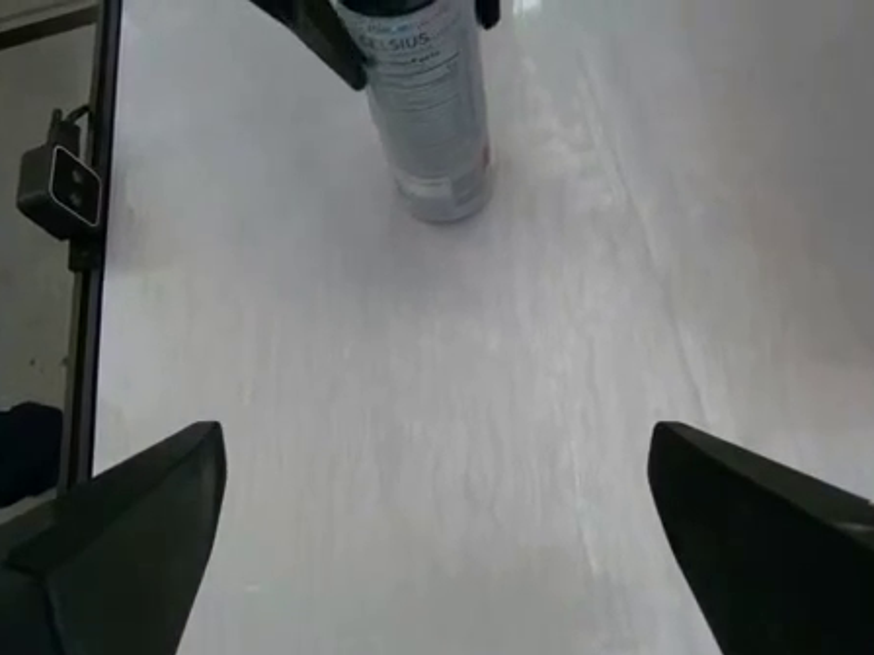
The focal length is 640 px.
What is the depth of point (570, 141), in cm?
38.5
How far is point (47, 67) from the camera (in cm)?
183.7
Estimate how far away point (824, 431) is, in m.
0.303
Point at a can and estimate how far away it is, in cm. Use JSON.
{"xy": [424, 108], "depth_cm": 29.0}
